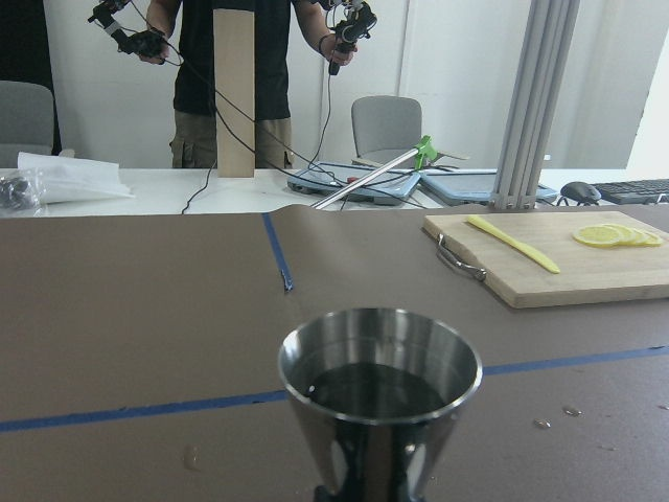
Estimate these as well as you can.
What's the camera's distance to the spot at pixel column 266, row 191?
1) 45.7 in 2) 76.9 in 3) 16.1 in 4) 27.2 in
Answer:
1
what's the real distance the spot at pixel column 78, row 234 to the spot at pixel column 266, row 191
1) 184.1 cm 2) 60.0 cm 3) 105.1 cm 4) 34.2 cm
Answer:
2
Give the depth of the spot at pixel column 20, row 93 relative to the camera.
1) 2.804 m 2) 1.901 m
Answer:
2
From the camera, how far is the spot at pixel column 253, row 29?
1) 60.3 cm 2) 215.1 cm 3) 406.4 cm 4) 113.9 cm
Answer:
4
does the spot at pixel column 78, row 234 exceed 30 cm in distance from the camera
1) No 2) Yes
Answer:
2
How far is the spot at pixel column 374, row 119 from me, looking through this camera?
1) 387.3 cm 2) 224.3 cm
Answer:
2
